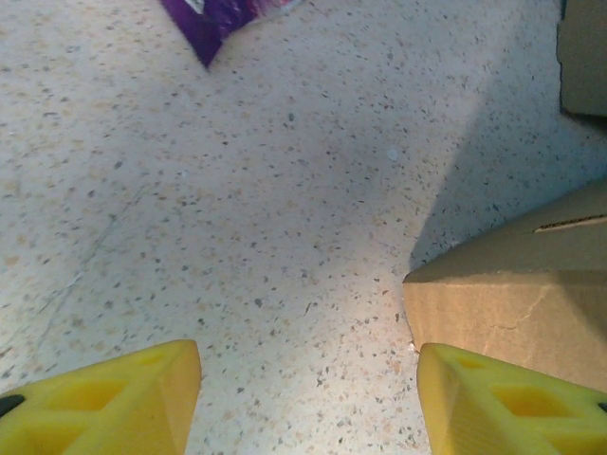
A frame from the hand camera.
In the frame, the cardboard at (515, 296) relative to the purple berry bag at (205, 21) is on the right.
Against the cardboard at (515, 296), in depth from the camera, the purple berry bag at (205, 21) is farther.
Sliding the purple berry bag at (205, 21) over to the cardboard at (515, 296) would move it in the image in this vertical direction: down.
